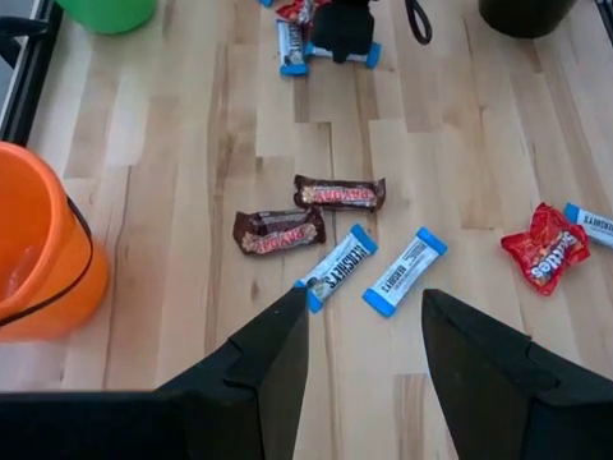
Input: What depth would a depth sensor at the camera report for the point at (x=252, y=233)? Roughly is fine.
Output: 42cm, roughly.
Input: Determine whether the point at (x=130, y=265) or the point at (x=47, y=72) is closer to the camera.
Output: The point at (x=130, y=265), by the look of it.
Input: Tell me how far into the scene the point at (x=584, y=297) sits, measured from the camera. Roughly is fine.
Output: It's 39cm away.
